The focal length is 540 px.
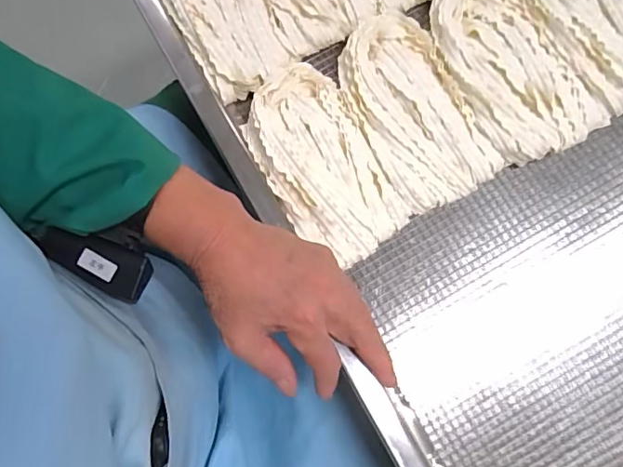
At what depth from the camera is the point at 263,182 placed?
41.7 centimetres

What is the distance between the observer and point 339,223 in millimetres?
398

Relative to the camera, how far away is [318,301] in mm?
341

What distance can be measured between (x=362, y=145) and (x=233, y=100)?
4.48 inches

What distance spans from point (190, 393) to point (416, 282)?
0.188 m

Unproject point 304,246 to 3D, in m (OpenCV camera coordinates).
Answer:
(-0.006, 0.009, 0.370)

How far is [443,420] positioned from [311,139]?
23.0 cm

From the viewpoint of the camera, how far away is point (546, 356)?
41.9 centimetres

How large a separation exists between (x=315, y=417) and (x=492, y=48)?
32.4 centimetres

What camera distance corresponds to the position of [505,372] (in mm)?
416

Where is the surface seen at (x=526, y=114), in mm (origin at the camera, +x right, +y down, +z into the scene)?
(162, -91, 416)

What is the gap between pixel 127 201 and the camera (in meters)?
0.322

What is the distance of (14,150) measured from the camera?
301 millimetres

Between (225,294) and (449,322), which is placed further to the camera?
(449,322)

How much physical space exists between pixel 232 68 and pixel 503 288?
0.894 ft

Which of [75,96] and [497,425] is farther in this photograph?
[497,425]

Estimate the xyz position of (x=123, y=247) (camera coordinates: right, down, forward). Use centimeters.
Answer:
(-12.5, 0.9, 35.0)

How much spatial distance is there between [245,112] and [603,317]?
1.058ft

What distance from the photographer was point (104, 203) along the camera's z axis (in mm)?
321

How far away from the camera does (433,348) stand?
41.6 centimetres

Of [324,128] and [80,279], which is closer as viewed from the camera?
[80,279]
